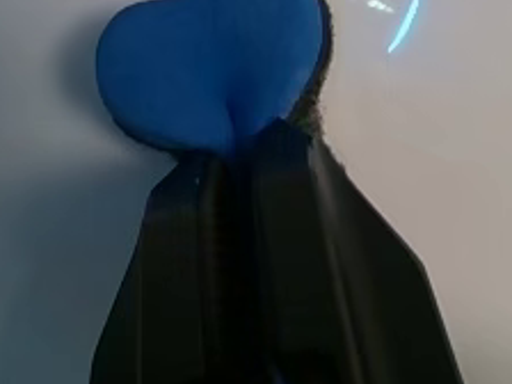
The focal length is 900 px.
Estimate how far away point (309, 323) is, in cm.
8.6
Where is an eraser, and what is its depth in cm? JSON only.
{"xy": [206, 53], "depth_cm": 13.1}
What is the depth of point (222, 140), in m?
0.127
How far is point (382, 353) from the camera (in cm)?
8.2
